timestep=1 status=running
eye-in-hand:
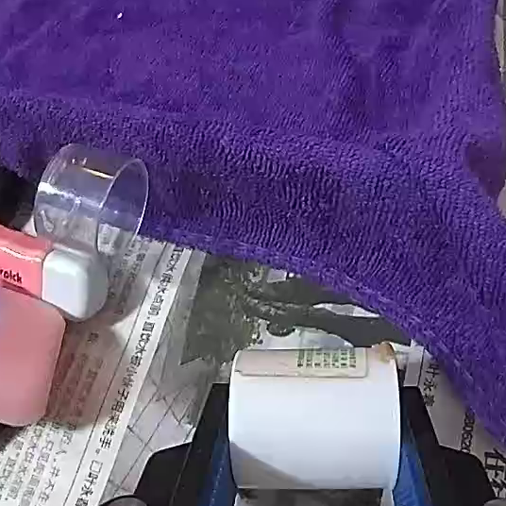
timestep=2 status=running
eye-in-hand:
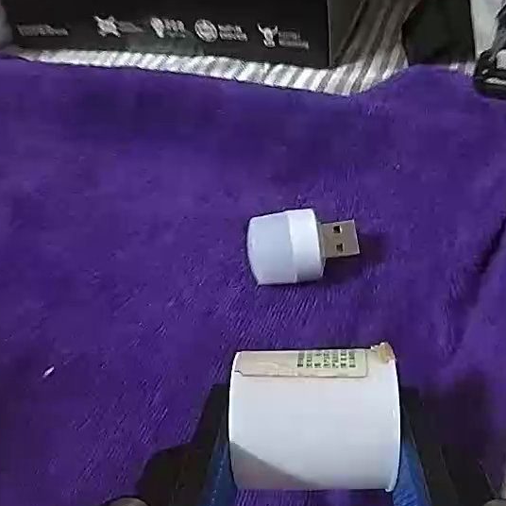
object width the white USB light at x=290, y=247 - 2.4cm
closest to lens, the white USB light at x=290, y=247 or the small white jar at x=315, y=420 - the small white jar
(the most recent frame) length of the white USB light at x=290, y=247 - 3.7cm
